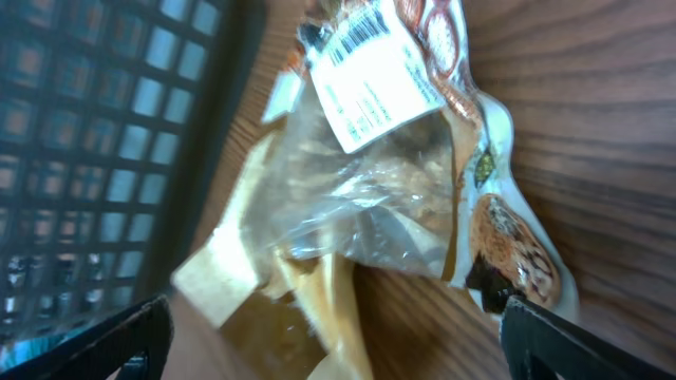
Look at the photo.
Advance the TCP 3 inches along its approach direction: would it remain short of the white barcode label at [369, 69]? Reply YES or NO. NO.
Would lining up on the white barcode label at [369, 69] mean heading right? Reply YES or NO. YES.
Estimate the vertical offset, in the end effector's frame, from the end-effector axis to the white barcode label at [369, 69]. (in inches) up: 2.3
